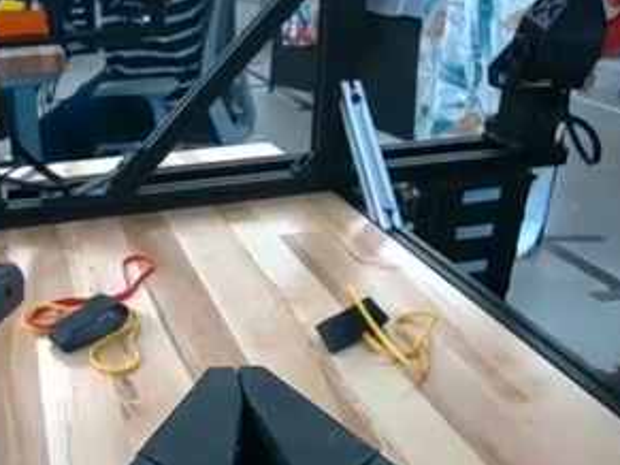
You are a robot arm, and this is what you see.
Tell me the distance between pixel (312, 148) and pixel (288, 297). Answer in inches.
9.3
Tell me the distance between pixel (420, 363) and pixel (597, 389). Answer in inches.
4.0
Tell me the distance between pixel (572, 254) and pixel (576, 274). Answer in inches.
6.1
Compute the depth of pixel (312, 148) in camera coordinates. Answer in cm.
71.8
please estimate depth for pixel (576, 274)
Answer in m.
2.451
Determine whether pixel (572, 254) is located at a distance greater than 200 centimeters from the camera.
yep
